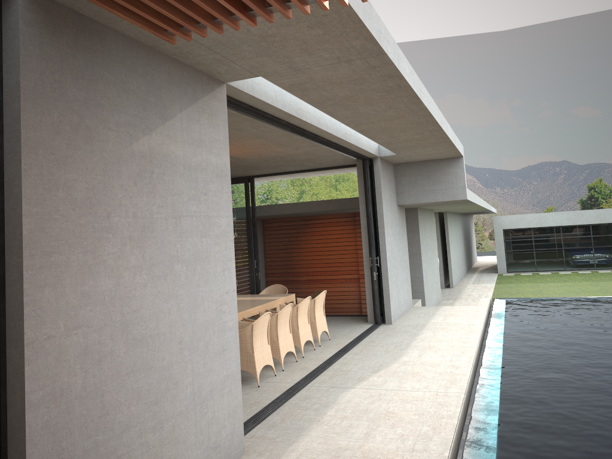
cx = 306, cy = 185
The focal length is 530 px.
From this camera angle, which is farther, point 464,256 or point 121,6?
point 464,256

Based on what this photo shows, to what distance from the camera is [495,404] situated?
17.7 ft

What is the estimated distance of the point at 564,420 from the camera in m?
4.85

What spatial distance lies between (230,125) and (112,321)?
12.6 feet

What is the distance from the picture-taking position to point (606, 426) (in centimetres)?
465

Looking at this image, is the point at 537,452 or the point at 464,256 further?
the point at 464,256

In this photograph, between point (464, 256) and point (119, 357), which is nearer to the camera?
point (119, 357)

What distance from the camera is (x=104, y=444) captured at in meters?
3.06

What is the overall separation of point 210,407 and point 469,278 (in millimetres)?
21518

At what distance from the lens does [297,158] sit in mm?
10009

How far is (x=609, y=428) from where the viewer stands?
15.1 feet

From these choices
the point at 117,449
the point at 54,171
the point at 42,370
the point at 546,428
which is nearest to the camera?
the point at 42,370

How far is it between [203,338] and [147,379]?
27.4 inches

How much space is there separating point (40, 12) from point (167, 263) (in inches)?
71.1

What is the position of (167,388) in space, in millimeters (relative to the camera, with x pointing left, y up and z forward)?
(959, -1402, 3647)

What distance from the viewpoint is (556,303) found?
11491 mm

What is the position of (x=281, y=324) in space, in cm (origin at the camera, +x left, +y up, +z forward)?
(33, -193, 730)

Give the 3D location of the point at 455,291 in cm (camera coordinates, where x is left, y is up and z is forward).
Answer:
(-552, -391, 1947)

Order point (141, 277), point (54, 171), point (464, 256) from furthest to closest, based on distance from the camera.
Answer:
point (464, 256) → point (141, 277) → point (54, 171)

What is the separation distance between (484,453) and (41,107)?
13.5ft

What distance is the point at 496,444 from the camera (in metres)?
4.42

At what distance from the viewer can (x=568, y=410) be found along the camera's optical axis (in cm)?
509

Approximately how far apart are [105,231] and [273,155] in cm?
623
